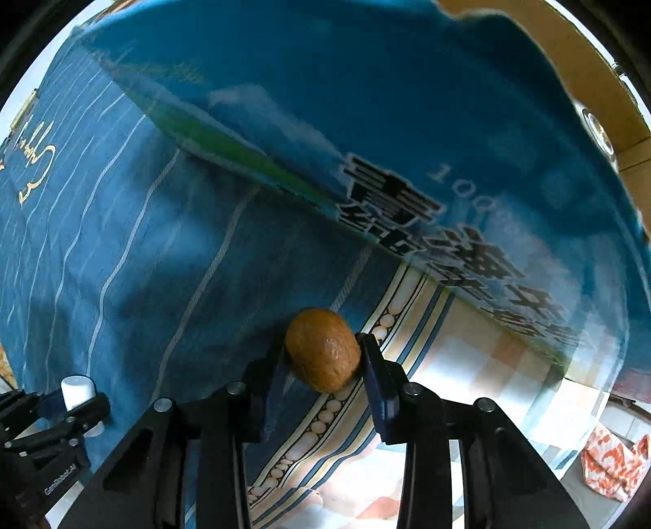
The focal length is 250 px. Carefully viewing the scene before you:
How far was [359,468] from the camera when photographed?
113mm

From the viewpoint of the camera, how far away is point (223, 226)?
0.12 meters

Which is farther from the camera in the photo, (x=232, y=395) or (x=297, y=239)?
(x=297, y=239)

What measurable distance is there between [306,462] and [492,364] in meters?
0.12

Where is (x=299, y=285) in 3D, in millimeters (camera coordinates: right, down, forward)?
(-11, 4, 118)

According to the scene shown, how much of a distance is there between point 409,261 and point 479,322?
0.185 feet

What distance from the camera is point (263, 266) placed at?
0.12 metres

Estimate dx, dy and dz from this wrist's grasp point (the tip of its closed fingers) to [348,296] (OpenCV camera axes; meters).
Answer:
(0.011, -0.027, -0.011)

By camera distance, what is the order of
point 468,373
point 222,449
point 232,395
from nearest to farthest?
point 222,449
point 232,395
point 468,373

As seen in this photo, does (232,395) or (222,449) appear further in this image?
(232,395)

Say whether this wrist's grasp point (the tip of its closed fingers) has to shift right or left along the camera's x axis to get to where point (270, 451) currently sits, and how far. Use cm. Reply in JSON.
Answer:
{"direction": "left", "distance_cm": 3.0}

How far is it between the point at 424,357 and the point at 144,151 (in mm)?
214

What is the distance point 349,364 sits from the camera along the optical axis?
0.330 feet

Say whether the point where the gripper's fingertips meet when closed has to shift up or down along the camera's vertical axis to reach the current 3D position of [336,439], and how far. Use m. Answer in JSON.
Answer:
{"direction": "down", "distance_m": 0.051}

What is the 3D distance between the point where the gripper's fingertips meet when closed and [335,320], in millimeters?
31

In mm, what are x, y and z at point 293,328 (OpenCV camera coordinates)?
(-12, 22, 103)

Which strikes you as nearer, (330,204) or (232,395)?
(232,395)

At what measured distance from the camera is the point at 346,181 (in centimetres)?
6.8

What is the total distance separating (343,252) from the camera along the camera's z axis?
119mm

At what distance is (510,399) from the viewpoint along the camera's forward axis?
11.6 centimetres

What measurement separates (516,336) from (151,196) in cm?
23.9

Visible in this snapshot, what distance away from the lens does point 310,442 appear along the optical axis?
11.4 cm

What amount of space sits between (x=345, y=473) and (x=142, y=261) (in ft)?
0.56

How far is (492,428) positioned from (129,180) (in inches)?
8.79

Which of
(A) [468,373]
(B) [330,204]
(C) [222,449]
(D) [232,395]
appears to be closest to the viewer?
(C) [222,449]

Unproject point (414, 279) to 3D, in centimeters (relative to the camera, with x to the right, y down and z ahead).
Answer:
(4.5, 0.2, 11.9)

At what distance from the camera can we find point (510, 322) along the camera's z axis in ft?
0.35
